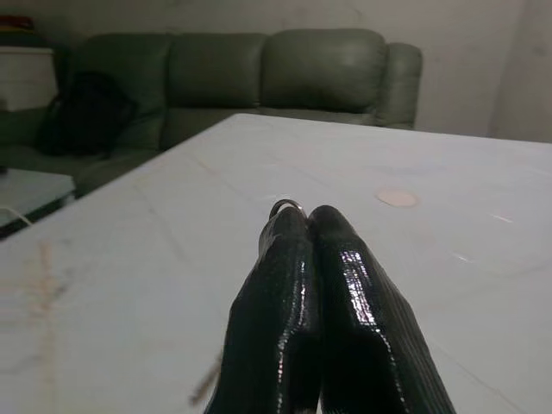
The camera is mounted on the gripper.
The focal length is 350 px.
**Question:** Tell me the distance from the camera to the point at (323, 195). Measure in inches. Leave out the unit.
**Answer:** 17.9

**Question:** Is it the point at (153, 346) or the point at (310, 259) that's closer to the camera?
**Answer:** point at (310, 259)

**Question:** how far is the point at (153, 346) from the point at (310, 259) in real life
Measure in inches. Leave out the unit.
**Answer:** 8.0

